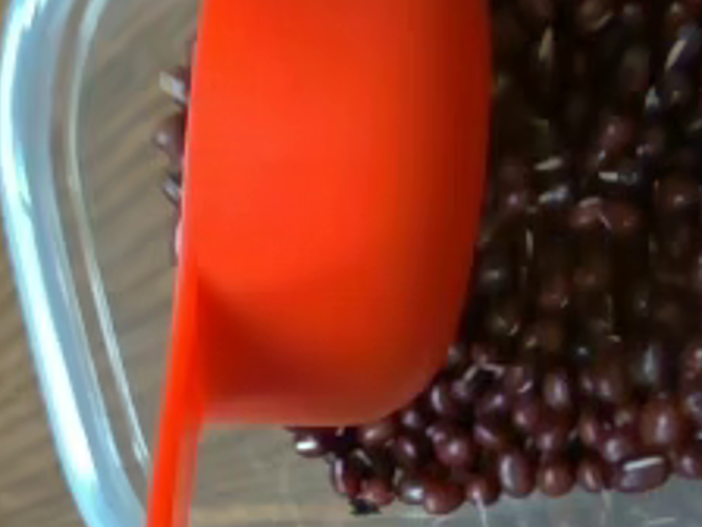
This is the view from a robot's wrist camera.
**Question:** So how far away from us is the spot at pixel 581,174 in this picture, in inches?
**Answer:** I'd estimate 5.9 in.

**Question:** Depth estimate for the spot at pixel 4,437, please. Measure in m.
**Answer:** The camera is 0.302 m from the spot at pixel 4,437.

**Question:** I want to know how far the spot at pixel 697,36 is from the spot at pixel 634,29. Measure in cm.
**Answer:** 0.9 cm

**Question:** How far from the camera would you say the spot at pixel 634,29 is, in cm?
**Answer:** It's roughly 14.4 cm from the lens.

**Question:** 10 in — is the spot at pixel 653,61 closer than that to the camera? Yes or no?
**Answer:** yes

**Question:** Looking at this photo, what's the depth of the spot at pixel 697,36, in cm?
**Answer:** I'd say 13.9 cm.

